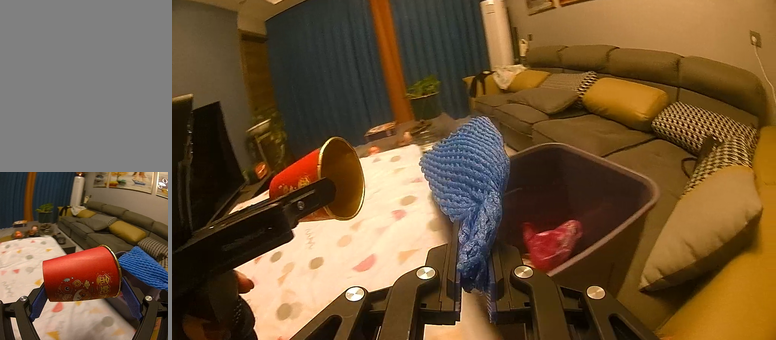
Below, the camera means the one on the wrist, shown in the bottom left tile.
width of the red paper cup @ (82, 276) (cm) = 5.5
